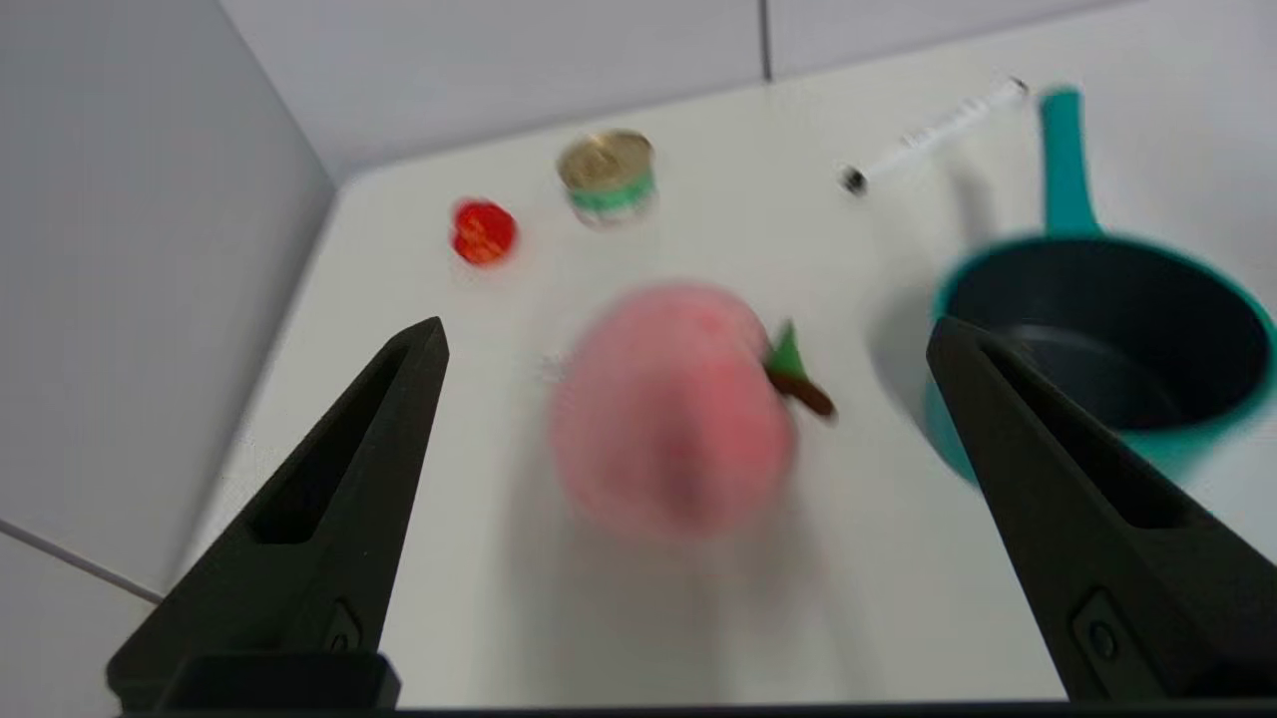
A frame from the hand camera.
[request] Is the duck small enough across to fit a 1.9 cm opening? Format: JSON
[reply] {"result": false}
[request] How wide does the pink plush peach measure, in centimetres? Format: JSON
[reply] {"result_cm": 9.0}
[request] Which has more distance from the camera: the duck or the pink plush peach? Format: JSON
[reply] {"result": "duck"}
